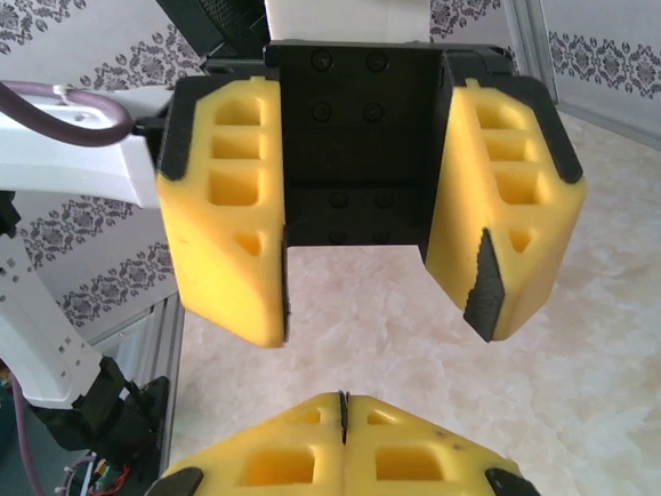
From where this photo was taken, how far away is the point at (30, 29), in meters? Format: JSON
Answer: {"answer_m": 0.600}
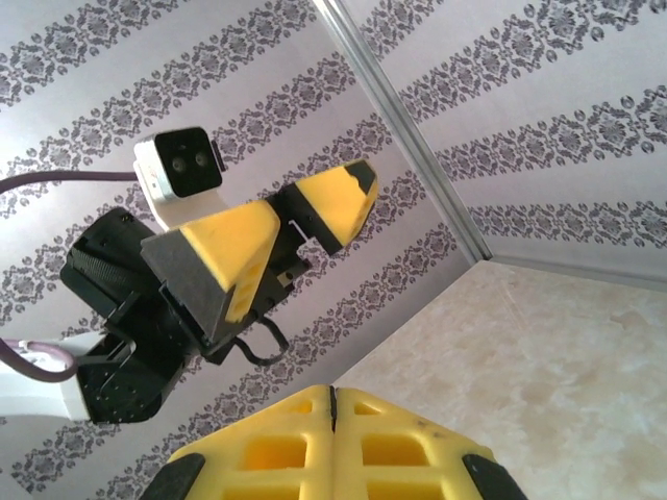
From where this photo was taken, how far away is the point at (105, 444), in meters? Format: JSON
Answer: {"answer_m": 0.739}
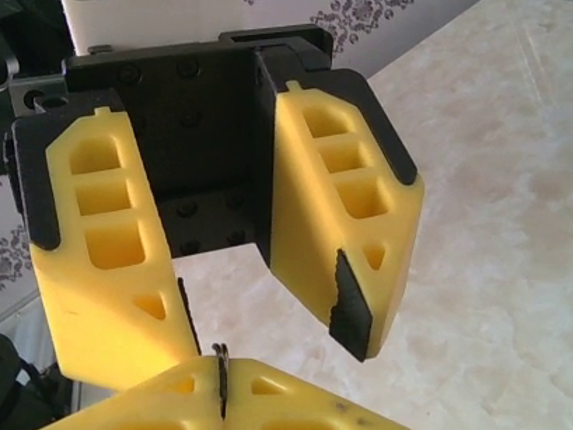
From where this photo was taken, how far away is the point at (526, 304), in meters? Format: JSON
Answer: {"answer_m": 0.418}
